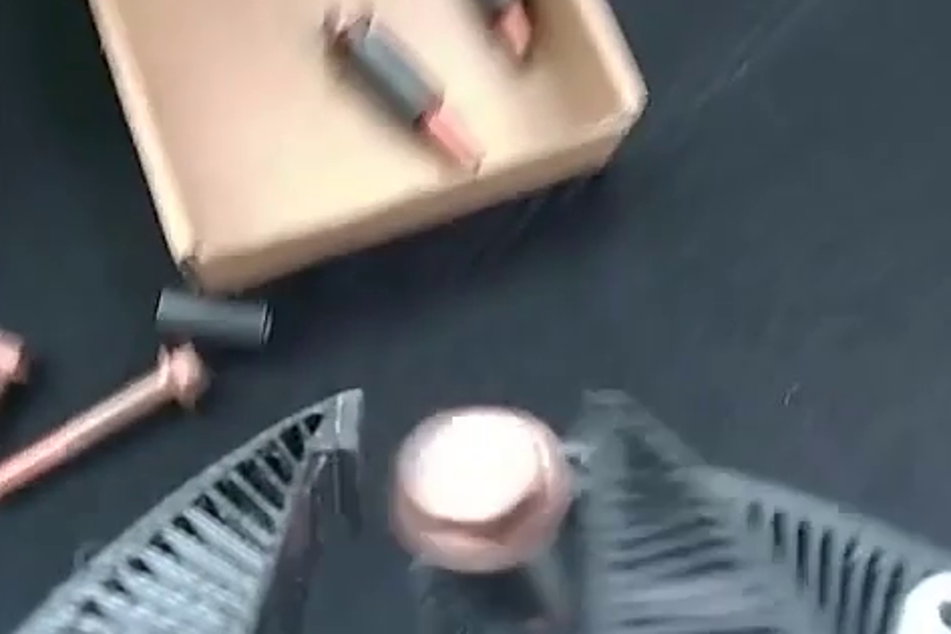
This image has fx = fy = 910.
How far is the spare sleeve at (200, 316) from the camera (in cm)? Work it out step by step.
Actual span ≈ 3.2 cm
Opposite edges: (158, 310), (267, 328)
Span in the image = √((267 − 158)² + (328 − 310)²) = 110 px
Depth = focal length × actual span / span in the image = 910 × 3.2 / 110 = 26.5 cm
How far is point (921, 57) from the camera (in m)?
0.33
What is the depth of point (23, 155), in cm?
29.2
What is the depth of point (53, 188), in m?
0.29
